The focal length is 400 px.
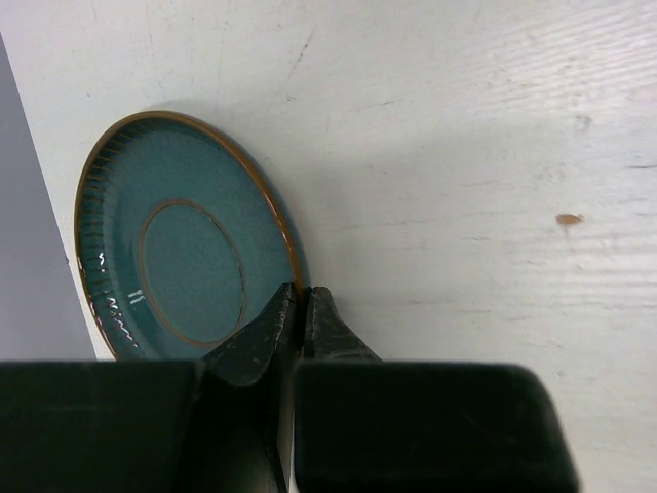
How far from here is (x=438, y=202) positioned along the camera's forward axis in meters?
0.141

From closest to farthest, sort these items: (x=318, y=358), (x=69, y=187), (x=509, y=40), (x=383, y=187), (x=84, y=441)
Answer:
(x=84, y=441)
(x=318, y=358)
(x=509, y=40)
(x=383, y=187)
(x=69, y=187)

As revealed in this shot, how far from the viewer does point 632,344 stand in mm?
127

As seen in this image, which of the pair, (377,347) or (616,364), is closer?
(616,364)

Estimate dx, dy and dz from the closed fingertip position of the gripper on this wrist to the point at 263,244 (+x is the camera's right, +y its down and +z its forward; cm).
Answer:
(-1.7, -1.9, 1.0)

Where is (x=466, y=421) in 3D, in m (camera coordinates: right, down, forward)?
(0.011, 0.013, 0.031)

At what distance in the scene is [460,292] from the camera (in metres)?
0.146

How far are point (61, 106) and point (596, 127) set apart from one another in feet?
0.772

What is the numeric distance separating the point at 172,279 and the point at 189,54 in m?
0.099

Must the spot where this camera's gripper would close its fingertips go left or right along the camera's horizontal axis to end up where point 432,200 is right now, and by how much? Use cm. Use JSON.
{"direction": "right", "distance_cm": 4.5}

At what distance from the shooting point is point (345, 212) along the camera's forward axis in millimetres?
156

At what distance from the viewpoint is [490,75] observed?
12.5 cm

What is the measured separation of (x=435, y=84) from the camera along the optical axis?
13.2cm

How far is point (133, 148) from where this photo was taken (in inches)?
6.86

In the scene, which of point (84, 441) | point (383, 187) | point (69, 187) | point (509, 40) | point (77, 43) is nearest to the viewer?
point (84, 441)

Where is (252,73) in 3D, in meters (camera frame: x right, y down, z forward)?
(-0.027, -0.069, 0.158)

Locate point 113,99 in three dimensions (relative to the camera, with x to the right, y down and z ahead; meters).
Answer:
(-0.099, -0.072, 0.190)

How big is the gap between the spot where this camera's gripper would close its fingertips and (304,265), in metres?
0.023

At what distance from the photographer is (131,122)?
0.549 ft

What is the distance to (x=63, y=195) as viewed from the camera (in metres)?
0.222

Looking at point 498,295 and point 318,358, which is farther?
point 498,295

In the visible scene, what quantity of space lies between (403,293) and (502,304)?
3.5 cm

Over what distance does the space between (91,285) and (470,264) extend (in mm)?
185

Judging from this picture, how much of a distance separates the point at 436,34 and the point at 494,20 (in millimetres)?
17

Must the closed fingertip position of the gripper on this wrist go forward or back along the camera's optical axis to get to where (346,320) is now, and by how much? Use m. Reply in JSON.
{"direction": "forward", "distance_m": 0.019}

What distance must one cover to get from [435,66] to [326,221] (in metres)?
0.067

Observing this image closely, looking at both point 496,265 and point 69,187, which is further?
point 69,187
